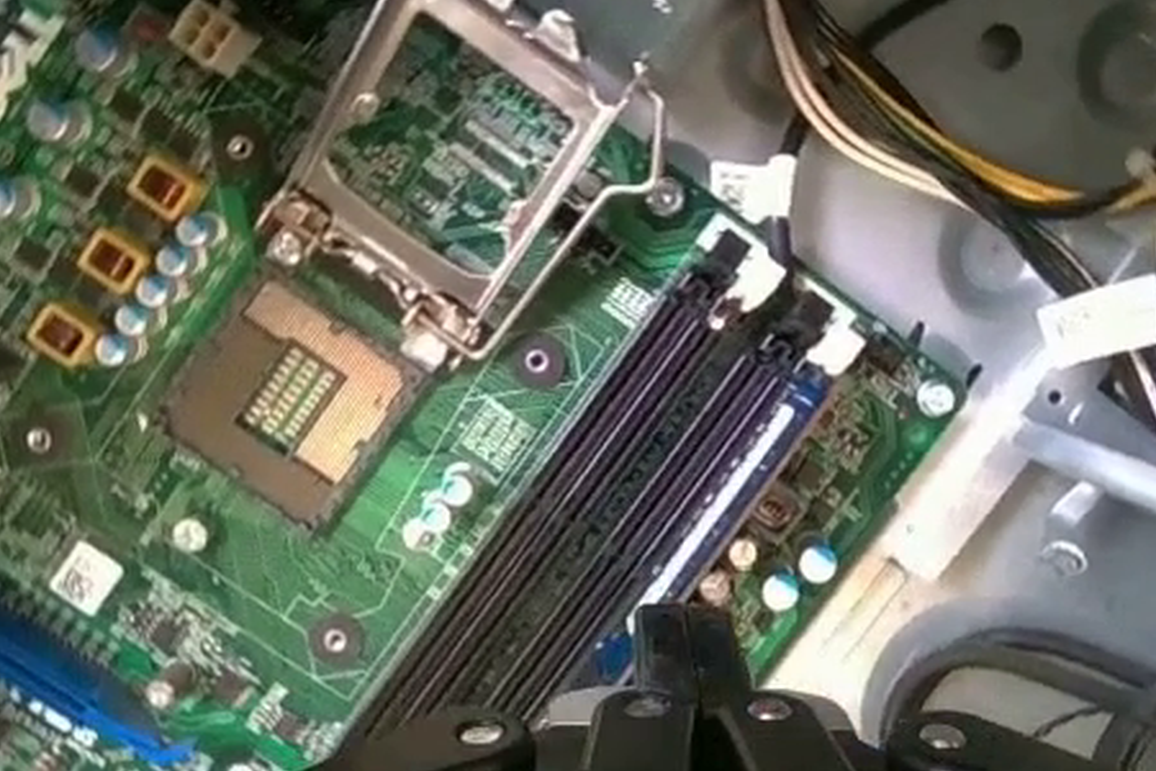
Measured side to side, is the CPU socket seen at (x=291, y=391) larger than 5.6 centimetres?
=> no
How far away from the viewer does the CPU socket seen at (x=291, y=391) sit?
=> About 21.2 centimetres.
